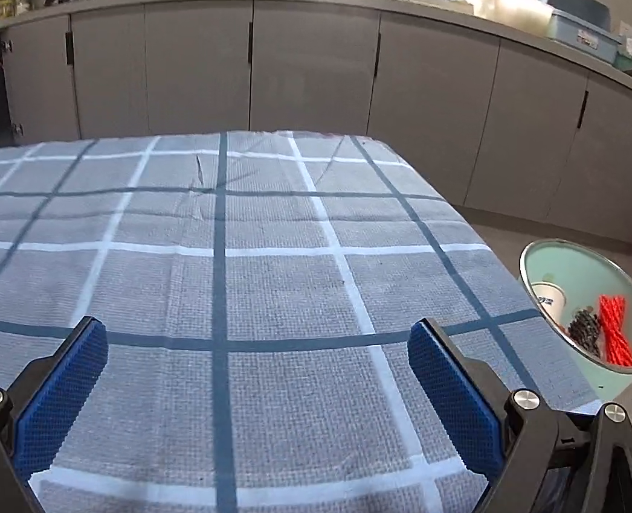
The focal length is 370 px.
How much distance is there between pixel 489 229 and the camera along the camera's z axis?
140.5cm

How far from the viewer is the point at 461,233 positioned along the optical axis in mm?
389

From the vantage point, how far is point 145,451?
16.5cm

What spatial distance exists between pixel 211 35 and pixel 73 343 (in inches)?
51.54

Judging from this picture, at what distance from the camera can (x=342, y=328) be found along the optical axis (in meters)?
0.266

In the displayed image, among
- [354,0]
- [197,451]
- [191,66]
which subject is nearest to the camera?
[197,451]

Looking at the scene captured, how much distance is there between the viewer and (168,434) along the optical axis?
6.98 inches

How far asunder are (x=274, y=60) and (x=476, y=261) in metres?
1.067

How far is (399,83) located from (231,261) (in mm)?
1067

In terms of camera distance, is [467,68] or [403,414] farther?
[467,68]

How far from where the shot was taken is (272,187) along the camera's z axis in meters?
0.419

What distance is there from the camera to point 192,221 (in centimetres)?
34.5

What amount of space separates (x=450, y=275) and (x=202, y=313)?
219mm

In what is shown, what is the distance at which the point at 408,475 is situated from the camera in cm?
17.5

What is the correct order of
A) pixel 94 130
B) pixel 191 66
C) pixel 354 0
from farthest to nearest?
pixel 94 130 > pixel 191 66 > pixel 354 0

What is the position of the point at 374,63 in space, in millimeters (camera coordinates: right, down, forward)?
(214, -626, 1103)

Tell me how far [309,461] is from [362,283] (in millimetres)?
162

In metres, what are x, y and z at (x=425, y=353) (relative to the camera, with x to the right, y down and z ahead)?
(0.033, 0.029, 0.106)

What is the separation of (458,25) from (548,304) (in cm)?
102.2

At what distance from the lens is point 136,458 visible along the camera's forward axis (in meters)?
0.160

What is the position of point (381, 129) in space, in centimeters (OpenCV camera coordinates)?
(23.8, -43.5, 123.8)

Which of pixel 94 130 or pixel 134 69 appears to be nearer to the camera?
pixel 134 69
